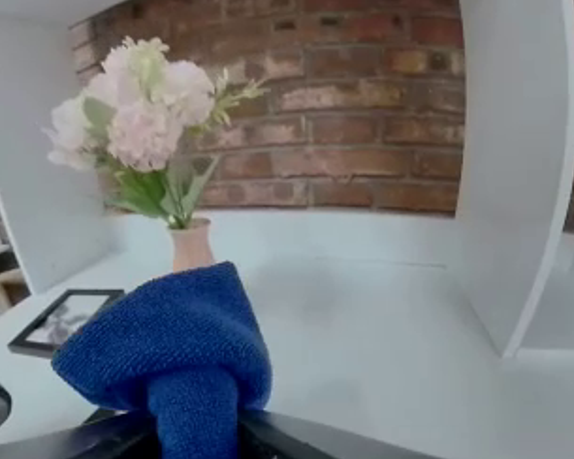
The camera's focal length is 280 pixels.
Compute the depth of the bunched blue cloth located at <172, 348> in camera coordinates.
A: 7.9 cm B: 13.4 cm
A
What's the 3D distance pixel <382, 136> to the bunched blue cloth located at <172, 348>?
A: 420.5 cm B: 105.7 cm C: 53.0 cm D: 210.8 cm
C
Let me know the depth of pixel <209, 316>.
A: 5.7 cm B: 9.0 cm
B
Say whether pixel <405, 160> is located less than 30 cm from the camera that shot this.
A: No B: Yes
A
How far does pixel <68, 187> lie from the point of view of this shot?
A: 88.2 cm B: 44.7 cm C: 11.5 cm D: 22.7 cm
B
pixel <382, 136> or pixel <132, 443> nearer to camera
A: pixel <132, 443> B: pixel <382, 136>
A
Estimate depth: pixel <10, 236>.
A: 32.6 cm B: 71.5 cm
A
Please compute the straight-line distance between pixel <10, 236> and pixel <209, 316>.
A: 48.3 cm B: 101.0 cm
A
